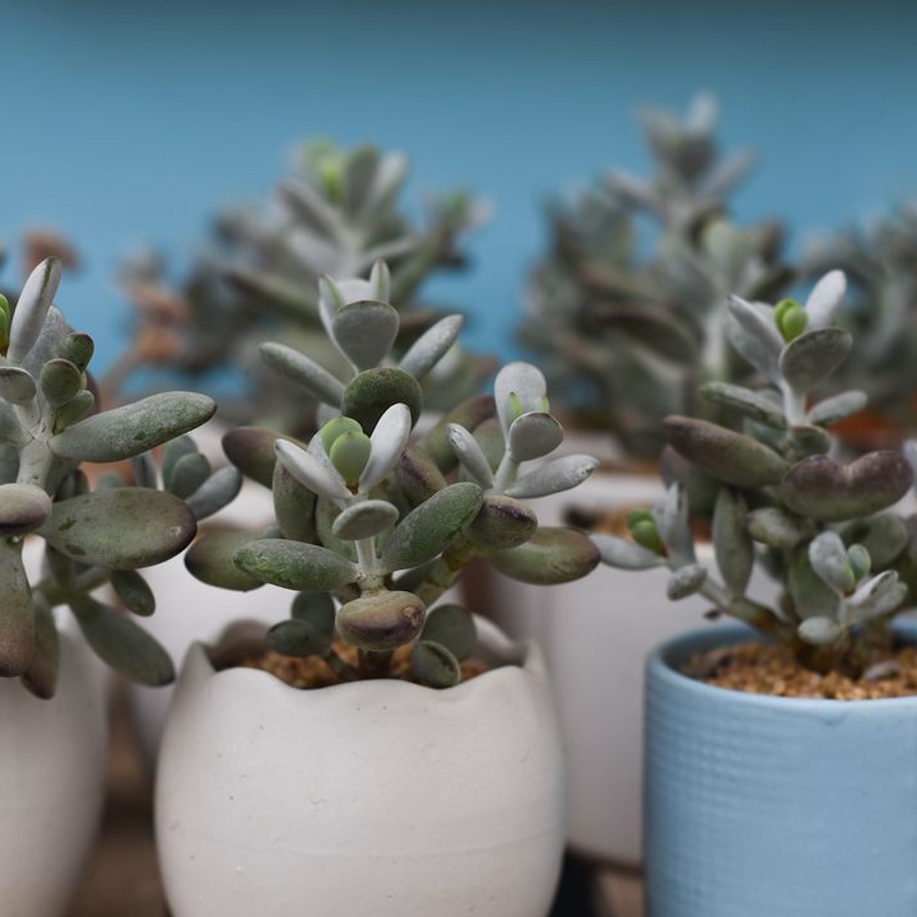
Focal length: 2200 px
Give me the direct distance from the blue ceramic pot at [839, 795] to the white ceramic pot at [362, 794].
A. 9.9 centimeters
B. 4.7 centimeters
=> A
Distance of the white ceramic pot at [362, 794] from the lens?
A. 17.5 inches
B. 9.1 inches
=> A
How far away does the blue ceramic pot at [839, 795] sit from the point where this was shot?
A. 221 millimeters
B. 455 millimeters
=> B
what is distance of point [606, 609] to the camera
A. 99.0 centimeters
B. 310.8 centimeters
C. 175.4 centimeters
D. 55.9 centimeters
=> D
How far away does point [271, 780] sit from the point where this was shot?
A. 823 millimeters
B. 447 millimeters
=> B
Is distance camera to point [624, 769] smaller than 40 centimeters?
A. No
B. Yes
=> A
